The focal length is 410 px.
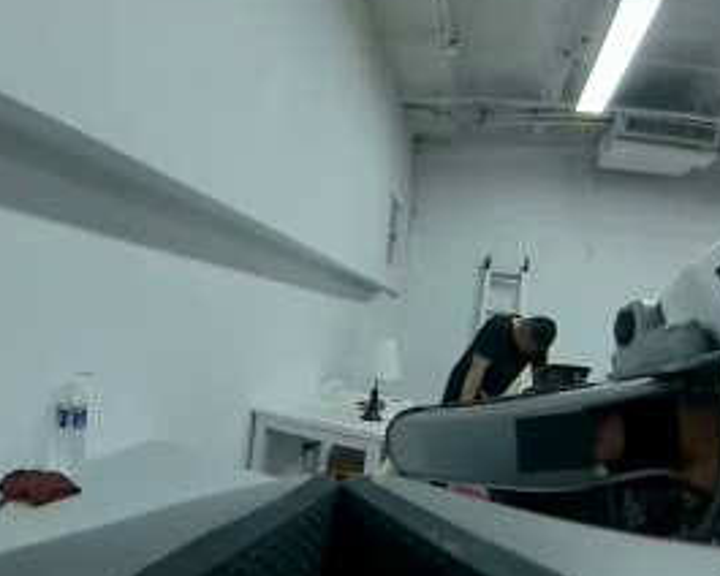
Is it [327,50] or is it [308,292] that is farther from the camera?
[308,292]

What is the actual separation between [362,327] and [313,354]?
89.8 centimetres

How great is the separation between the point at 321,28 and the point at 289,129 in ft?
1.699

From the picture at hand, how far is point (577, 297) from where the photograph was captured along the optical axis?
3241 mm

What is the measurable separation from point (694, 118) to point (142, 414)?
3.555 metres

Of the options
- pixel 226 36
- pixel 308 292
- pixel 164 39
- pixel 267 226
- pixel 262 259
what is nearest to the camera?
pixel 164 39

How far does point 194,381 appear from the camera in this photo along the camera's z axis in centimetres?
114.0

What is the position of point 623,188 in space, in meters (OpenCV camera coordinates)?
(2.303, -0.849, 3.242)

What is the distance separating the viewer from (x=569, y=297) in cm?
325.6

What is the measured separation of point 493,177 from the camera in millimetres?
3516

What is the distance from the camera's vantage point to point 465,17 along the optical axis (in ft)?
7.109

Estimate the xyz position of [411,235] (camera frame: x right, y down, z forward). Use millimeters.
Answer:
(463, -471, 3632)

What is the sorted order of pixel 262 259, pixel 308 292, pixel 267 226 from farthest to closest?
pixel 308 292
pixel 262 259
pixel 267 226

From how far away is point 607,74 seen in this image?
190.4cm

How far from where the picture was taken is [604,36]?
64.61 inches

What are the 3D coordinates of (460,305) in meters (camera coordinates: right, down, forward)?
(0.854, 0.151, 3.455)

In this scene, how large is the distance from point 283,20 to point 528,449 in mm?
1375

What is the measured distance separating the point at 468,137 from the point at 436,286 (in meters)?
1.391

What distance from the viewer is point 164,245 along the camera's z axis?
96.6cm

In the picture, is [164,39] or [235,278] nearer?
[164,39]

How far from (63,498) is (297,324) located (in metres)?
1.251

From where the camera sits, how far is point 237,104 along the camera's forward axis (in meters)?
0.962
